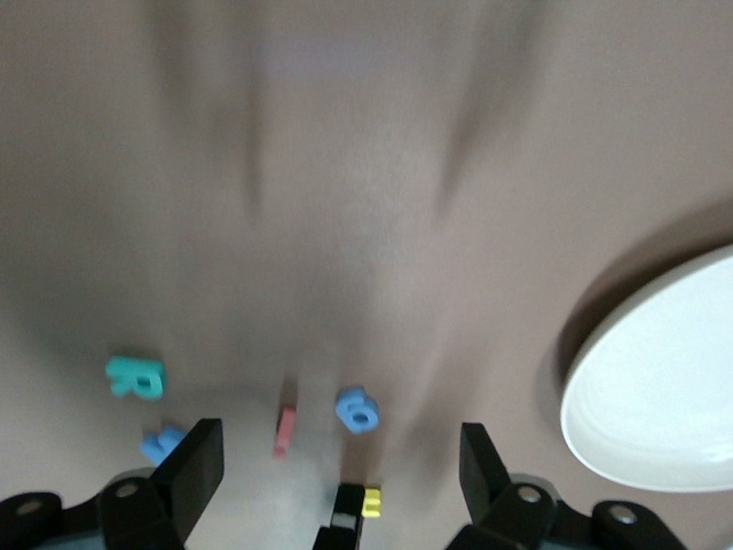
### A crop window starts centred on the image; to bring it closer to the cream-white plate at 659,391, should it slide left or right?
A: left
B: right
B

### To move the cream-white plate at 659,391 farther from the frame's centre, would a right or left pan of the camera help?
A: right
B: left
B

